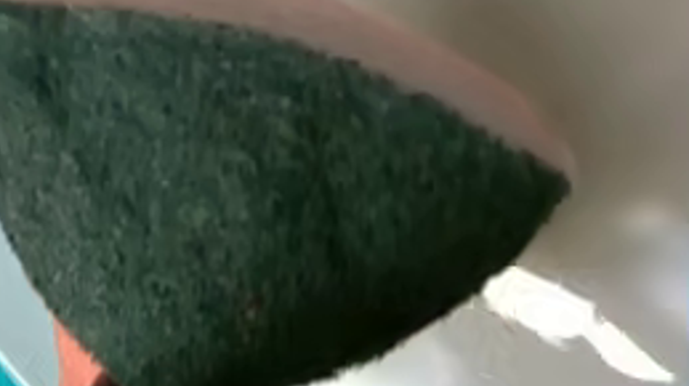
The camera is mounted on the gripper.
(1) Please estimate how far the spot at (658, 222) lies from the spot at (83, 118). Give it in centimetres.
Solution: 8.8 cm.
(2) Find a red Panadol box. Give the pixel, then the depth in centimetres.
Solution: Not visible.
